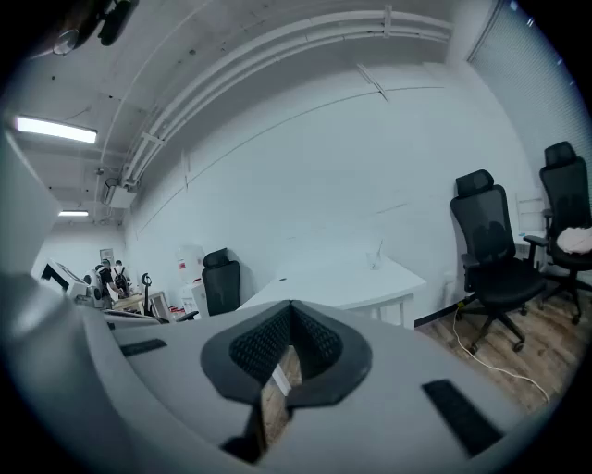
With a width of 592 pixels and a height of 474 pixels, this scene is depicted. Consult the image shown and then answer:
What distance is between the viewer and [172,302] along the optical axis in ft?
6.31

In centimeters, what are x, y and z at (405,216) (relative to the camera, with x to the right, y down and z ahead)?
(86.4, -13.6, 93.0)

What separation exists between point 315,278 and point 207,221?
1.39 metres

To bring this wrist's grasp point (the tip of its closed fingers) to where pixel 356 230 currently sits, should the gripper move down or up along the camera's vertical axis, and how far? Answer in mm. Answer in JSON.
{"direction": "up", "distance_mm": 73}

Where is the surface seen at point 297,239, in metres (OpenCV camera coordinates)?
(0.016, 0.049, 1.191)

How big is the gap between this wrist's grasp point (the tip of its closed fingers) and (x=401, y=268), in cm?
77.3

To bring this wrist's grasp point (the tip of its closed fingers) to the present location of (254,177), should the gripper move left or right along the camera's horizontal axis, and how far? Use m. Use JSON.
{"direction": "left", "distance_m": 0.391}

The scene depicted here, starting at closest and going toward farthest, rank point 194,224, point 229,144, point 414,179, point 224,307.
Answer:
point 414,179, point 224,307, point 229,144, point 194,224

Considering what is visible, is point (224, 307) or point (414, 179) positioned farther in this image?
point (224, 307)

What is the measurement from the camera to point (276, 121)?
1.20m

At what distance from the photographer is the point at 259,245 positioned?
130.2 centimetres

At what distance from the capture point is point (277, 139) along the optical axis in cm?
120.4

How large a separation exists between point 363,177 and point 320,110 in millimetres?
784

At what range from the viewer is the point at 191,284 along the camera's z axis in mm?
1346

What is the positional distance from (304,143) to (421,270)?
1.48m

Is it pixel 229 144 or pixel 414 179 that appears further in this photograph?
pixel 229 144

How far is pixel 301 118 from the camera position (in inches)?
44.41

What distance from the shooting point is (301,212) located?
1.17 meters

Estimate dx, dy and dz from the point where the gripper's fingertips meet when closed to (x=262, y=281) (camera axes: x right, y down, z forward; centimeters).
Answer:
(-31.9, 42.2, 120.7)

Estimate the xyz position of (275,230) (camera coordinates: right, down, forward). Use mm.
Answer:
(-183, -23, 1247)

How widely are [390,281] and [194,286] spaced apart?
1.77 metres

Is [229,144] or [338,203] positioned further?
[229,144]

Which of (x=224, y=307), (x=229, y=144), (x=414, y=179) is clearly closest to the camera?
(x=414, y=179)

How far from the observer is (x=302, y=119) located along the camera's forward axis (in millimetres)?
1126

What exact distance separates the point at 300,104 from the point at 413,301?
1.79 meters

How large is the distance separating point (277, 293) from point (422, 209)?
1262 mm

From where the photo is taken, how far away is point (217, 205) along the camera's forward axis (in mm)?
1441
